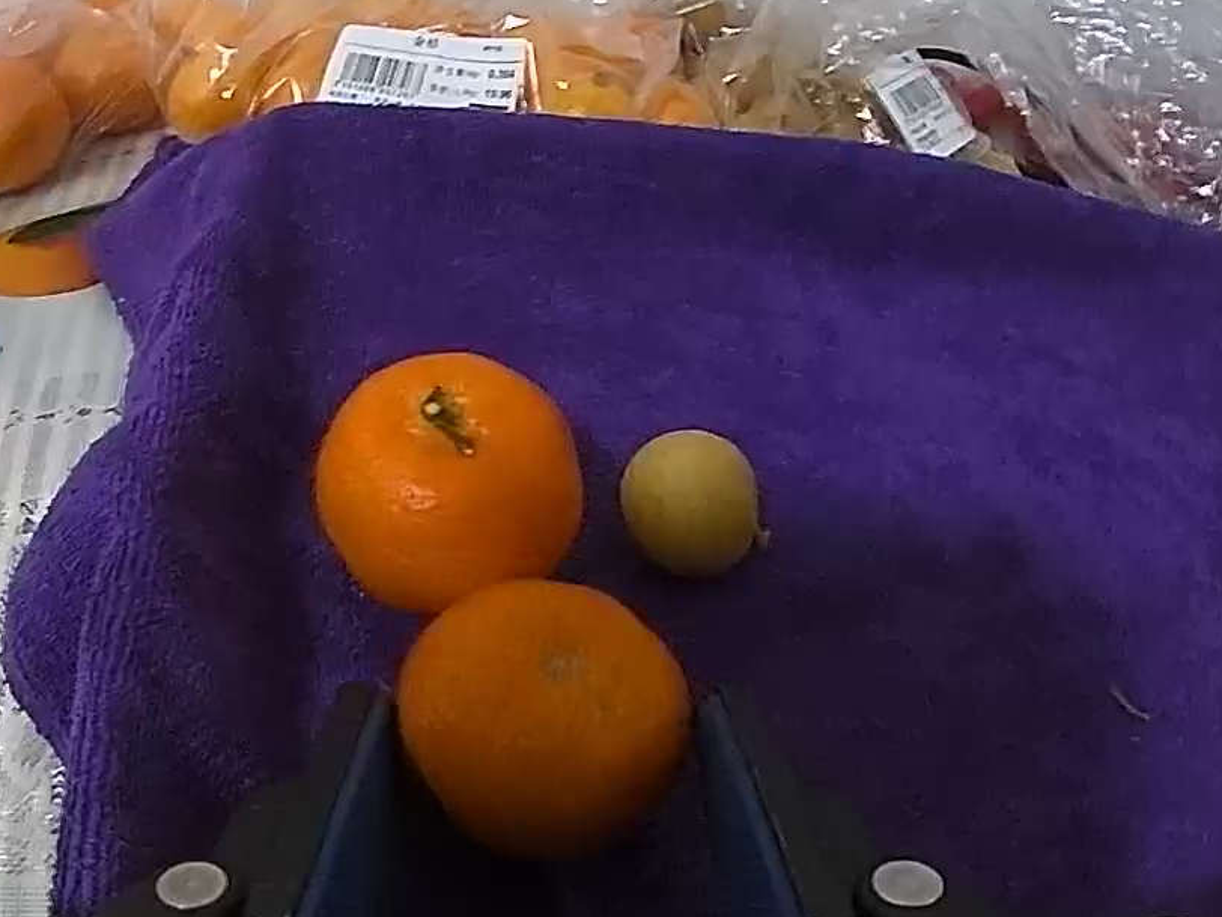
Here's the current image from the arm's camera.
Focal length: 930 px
If I pad the canvas so the purple towel seen at (x=866, y=363) ends up centred, which side needs the extra padding, right or left?
=> right
Rotate the picture 90 degrees clockwise: which edge, top or bottom, is the purple towel seen at (x=866, y=363) now closer to?
=> bottom
Compared with the mandarin seen at (x=545, y=717), does the longan need the focus ring turned more toward infinity?
=> yes
Under the convention that brightness falls off with distance from the lens in a depth image, which object shows up more dimly, the longan or the mandarin seen at (x=545, y=717)?
=> the longan
